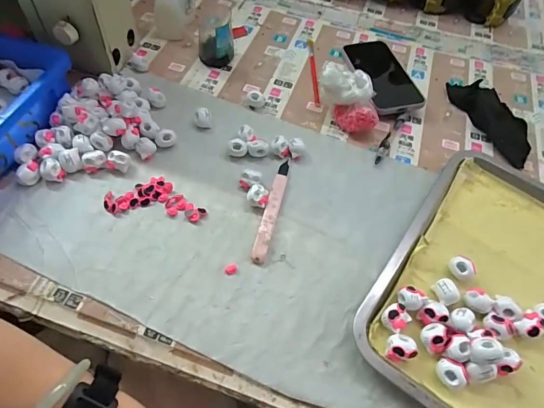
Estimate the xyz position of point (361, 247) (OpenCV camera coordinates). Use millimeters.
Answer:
(99, 48, 410)

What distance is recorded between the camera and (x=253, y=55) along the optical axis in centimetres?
59.2

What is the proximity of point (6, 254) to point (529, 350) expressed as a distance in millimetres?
524

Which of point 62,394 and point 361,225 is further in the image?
point 361,225

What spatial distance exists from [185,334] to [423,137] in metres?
0.401

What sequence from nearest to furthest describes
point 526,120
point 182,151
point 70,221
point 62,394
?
1. point 62,394
2. point 70,221
3. point 182,151
4. point 526,120

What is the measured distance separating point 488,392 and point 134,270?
0.352m

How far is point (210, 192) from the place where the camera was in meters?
0.437

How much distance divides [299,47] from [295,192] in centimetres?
29.5

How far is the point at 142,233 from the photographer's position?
0.398m

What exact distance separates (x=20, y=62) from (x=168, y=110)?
0.199 metres

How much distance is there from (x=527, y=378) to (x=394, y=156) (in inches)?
10.97

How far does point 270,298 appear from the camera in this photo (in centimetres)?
37.0

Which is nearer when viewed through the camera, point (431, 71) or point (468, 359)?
point (468, 359)

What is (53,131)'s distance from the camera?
1.437 feet

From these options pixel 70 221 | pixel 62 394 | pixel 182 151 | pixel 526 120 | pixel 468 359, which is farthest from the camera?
pixel 526 120

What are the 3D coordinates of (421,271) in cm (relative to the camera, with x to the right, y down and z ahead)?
(16.0, 7.2, 39.7)

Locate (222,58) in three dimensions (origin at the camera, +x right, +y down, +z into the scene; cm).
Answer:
(-7.5, -21.8, 55.4)

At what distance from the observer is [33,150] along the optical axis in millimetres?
433

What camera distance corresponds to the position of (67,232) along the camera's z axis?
39.1 centimetres

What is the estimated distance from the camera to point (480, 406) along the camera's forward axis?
1.072ft

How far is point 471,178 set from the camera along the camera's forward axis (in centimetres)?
46.4

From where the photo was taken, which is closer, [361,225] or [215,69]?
[361,225]
